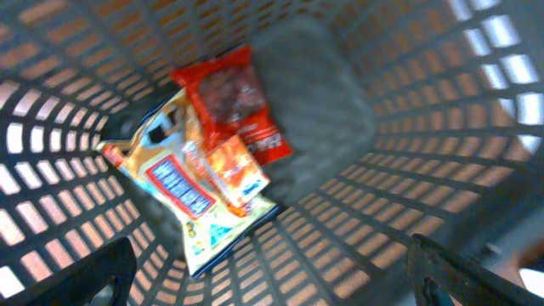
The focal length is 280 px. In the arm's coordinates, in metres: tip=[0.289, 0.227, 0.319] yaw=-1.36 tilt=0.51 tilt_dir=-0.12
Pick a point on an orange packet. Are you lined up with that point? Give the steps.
Orange packet: pixel (231, 161)
Where the gripper would land: (236, 185)
Error right in the image ~ -0.007 m
Error up in the image ~ 0.029 m
Image right, in the arm's axes = (cos(yaw), sin(yaw)) = (cos(-1.36), sin(-1.36)) = (0.209, -0.978)
Image up, in the arm's axes = (-sin(yaw), cos(yaw)) = (0.978, 0.209)
Move = error right * image right + error up * image up = -0.007 * (0.209, -0.978) + 0.029 * (0.978, 0.209) = (0.027, 0.013) m
Goal = tip + move = (0.289, 0.227) + (0.027, 0.013) = (0.316, 0.240) m
Distance to move = sqrt(0.027**2 + 0.013**2) = 0.030 m
Lined up (within 0.02 m)? 0.030 >= 0.02, so no
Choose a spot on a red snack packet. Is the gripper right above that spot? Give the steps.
Red snack packet: pixel (219, 82)
Where the gripper would land: (236, 185)
Error right in the image ~ -0.023 m
Error up in the image ~ 0.129 m
Image right, in the arm's axes = (cos(yaw), sin(yaw)) = (cos(-1.36), sin(-1.36)) = (0.209, -0.978)
Image up, in the arm's axes = (-sin(yaw), cos(yaw)) = (0.978, 0.209)
Move = error right * image right + error up * image up = -0.023 * (0.209, -0.978) + 0.129 * (0.978, 0.209) = (0.121, 0.049) m
Goal = tip + move = (0.289, 0.227) + (0.121, 0.049) = (0.410, 0.276) m
Distance to move = sqrt(0.121**2 + 0.049**2) = 0.131 m
Lined up (within 0.02 m)? 0.131 >= 0.02, so no
